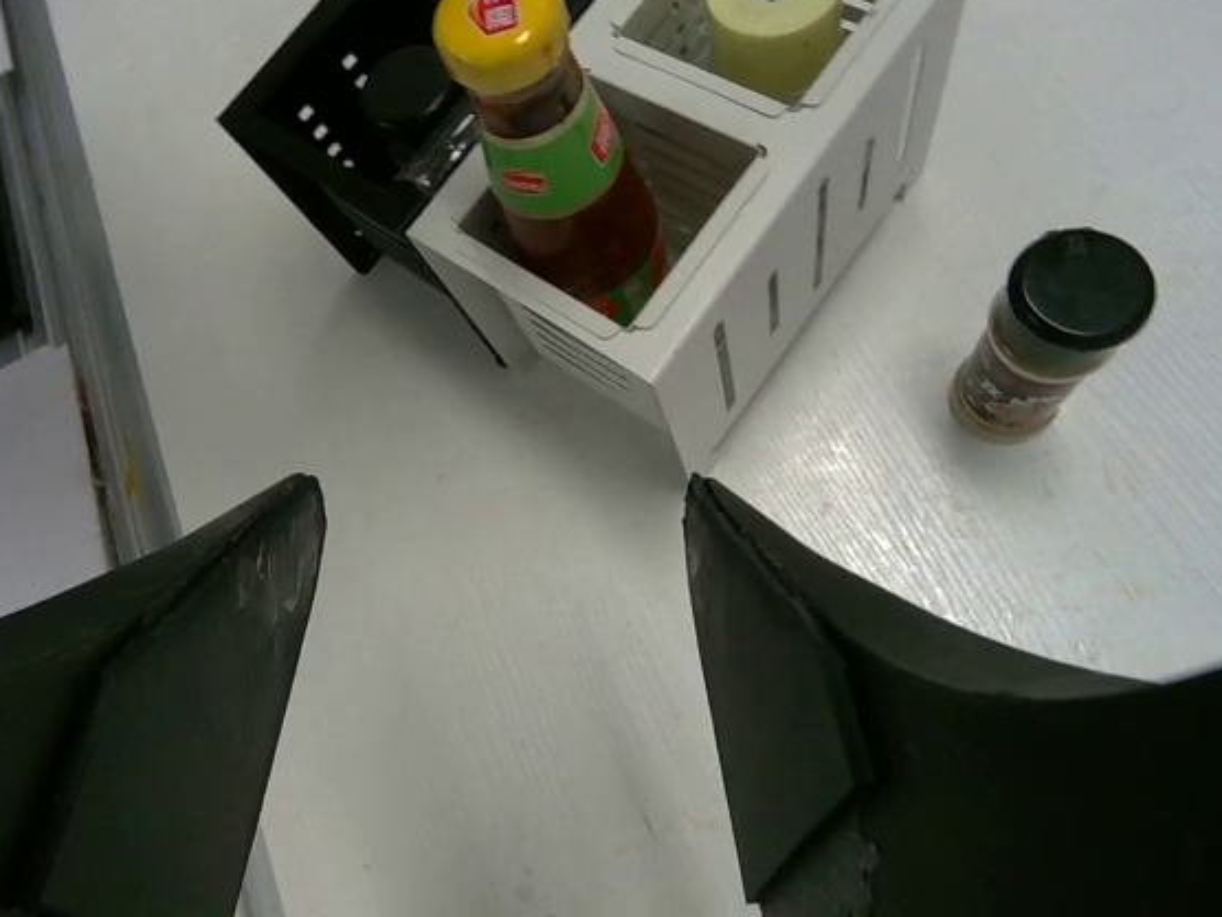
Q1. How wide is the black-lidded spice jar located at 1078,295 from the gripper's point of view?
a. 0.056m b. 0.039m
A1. b

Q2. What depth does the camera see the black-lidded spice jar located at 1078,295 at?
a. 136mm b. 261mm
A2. b

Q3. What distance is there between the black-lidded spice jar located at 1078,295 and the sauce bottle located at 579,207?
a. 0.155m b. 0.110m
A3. a

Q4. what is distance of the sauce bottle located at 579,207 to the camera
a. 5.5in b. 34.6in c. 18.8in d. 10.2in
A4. d

